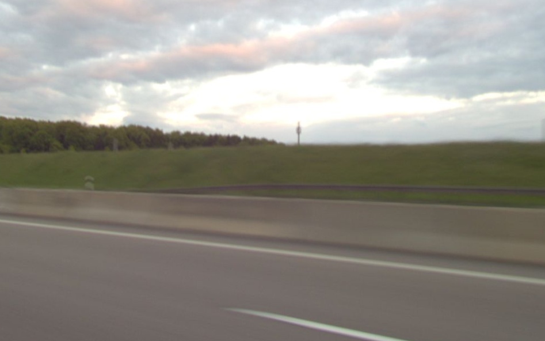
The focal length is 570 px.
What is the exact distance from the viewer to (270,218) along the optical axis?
11822 millimetres

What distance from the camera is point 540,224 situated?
9014mm

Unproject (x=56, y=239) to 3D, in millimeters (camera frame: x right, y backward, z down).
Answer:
(-4614, -11882, 1438)

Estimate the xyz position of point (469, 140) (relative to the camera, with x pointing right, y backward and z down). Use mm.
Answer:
(12047, -36828, -1824)

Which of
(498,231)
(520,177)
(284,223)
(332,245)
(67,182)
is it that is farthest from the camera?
(67,182)

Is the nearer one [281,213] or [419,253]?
[419,253]

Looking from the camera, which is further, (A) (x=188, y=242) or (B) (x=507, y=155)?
(B) (x=507, y=155)

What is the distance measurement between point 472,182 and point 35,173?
4383 centimetres

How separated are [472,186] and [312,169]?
1061 cm

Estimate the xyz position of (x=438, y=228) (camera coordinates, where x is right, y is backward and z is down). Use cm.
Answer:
(271, -984, 92)

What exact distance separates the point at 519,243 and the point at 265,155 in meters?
34.0

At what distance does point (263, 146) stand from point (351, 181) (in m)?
11.0

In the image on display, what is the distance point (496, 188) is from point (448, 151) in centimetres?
480

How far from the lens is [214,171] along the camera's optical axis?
143ft

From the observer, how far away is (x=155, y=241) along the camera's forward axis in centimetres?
1160

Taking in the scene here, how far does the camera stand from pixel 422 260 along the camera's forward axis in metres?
9.41

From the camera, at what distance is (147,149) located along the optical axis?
171 ft

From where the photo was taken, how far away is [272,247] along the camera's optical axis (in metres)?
10.7

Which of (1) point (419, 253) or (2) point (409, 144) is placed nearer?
(1) point (419, 253)

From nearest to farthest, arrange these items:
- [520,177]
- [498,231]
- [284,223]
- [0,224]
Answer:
[498,231] < [284,223] < [0,224] < [520,177]

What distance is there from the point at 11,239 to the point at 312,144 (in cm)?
3144

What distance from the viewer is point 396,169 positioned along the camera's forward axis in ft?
116

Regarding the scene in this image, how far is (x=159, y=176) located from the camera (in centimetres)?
4599
